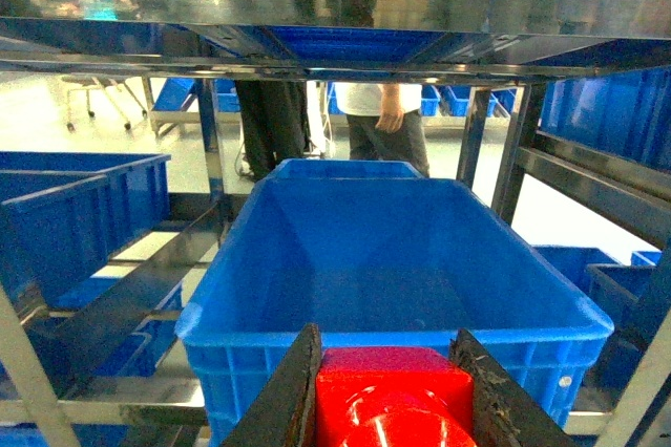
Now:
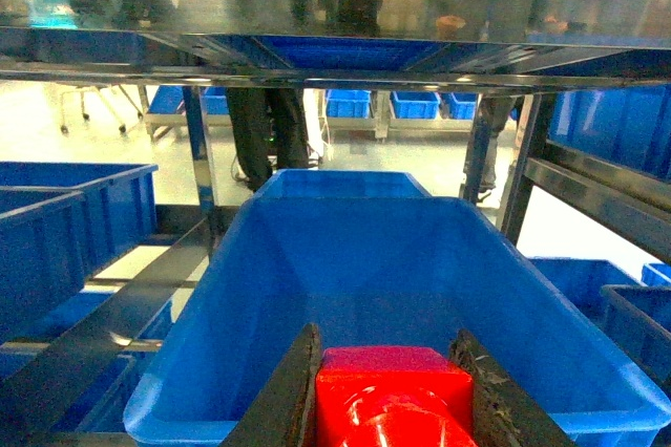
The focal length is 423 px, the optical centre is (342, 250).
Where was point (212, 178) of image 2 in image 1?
[222, 169]
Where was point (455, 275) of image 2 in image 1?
[449, 250]
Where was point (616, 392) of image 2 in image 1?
[572, 318]
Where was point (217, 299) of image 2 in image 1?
[239, 257]
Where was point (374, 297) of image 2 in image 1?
[375, 271]
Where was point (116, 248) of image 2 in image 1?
[134, 229]
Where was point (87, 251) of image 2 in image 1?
[110, 230]
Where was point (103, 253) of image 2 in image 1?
[123, 233]
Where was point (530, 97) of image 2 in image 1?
[521, 88]
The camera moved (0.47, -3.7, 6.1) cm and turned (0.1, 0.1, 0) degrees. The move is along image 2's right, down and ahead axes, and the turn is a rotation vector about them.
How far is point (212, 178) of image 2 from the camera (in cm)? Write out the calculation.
Match in image 1: (222, 169)
Lens distortion: small
With the camera's turn undone = (222, 169) rotated by (-0.1, -0.1, 0) degrees = (221, 170)
Parallax in x = 221 - 212 = 9 px, too small to triangulate
Depth by eye ≈ 104.3 cm
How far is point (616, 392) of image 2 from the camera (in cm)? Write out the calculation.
Match in image 1: (572, 318)
Lens distortion: small
With the camera's turn undone = (572, 318) rotated by (-0.1, -0.1, 0) degrees = (571, 319)
Parallax in y = 319 - 392 = -73 px
Pixels from centre = 319 - 250 = 69 px
Depth = (focal length × move down - pixels from centre × move ahead) / parallax = (423 × (-3.7) - 69 × 6.1) / (-73) = (-1565.1 - 420.9) / (-73) = -1986 / (-73) = 27.2 cm
